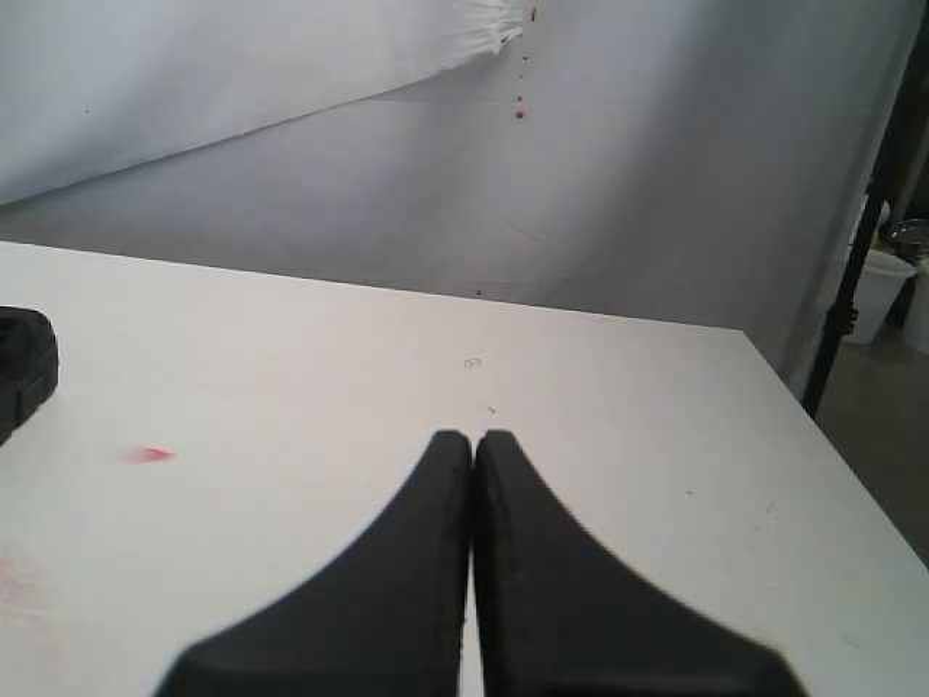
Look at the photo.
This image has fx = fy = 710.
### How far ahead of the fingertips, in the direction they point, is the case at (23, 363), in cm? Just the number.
30.8

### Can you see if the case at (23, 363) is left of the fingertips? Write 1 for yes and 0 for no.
1

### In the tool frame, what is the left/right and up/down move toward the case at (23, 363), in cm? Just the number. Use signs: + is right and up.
(-26.7, -10.6)

